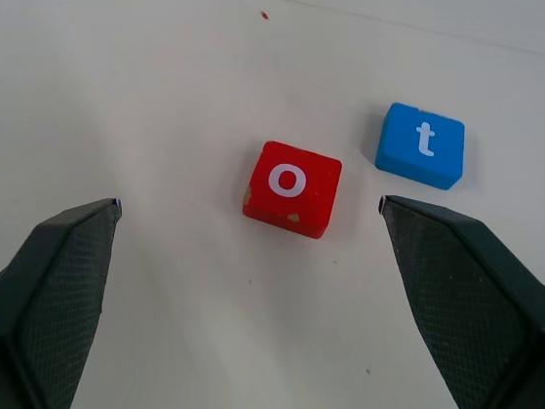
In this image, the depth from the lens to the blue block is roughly 15 cm.
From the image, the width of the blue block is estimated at 3 cm.
